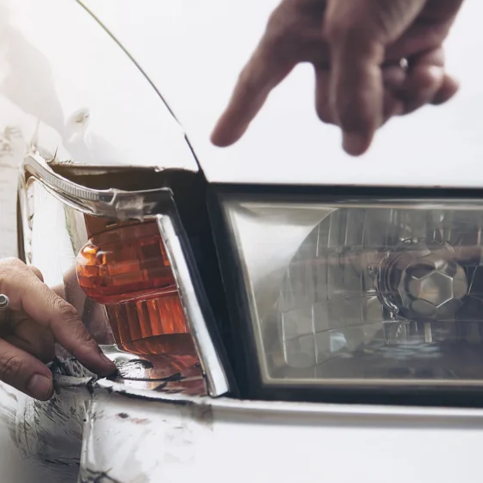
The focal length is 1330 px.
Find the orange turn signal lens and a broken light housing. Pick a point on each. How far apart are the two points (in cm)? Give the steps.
Orange turn signal lens: at (135, 288), depth ≈ 96.5 cm
Broken light housing: at (125, 278), depth ≈ 96.4 cm
Gap across the image ≈ 1.0 cm
Depth gap = 96.5 - 96.4 = 0.1 cm
Total distance = sqrt(gap across the image^2 + depth gap^2) = sqrt(1.0^2 + 0.1^2) = 1.0 cm
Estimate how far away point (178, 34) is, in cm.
101.2
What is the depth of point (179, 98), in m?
0.963
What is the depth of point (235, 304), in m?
0.934
